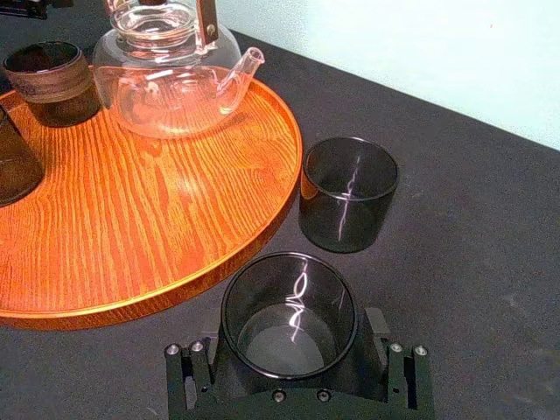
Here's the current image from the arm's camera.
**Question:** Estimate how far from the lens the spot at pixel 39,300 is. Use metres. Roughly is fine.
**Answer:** 0.22

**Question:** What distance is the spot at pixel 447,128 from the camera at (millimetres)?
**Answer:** 360

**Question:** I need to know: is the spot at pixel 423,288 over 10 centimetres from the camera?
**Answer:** Yes.

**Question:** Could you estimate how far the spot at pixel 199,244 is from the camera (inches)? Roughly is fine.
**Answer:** 10

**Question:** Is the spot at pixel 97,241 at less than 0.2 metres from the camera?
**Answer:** No.

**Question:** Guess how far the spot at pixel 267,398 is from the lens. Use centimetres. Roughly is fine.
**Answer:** 12

